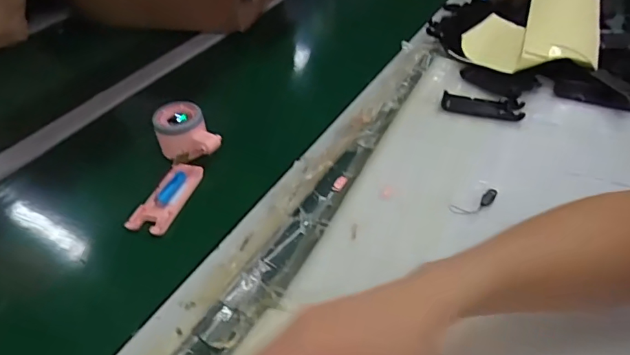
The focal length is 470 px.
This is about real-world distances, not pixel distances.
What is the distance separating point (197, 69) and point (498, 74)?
472 mm

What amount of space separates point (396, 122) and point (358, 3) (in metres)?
0.572

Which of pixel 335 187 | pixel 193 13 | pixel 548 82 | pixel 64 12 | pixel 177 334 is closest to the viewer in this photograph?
pixel 177 334

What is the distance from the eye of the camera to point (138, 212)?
49.6 centimetres

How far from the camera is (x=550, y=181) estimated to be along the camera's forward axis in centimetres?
52.0

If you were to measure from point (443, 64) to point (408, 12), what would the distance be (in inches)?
16.42

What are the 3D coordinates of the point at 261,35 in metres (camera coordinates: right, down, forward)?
(-0.099, -0.262, 0.871)

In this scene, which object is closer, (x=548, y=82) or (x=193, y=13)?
(x=548, y=82)

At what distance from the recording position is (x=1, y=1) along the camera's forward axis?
30.78 inches

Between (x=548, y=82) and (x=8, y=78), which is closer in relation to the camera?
(x=548, y=82)

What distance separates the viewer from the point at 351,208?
49.7cm

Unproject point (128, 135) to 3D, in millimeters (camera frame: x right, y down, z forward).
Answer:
(-287, -65, 725)

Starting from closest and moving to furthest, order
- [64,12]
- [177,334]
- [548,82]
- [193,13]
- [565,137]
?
[177,334]
[565,137]
[548,82]
[193,13]
[64,12]

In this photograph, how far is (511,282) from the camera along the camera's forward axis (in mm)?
311

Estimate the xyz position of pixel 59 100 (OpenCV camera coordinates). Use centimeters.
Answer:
(-44.1, -13.2, 81.6)

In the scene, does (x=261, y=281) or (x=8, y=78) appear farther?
(x=8, y=78)

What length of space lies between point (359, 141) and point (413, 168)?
0.252ft

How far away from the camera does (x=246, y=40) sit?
0.853m

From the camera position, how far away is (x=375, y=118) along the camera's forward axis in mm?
612

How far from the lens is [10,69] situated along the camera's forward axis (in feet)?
2.707

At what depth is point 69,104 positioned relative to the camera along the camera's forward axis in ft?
2.678

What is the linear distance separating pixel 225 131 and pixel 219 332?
1.422 feet

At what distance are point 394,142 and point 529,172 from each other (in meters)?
0.157
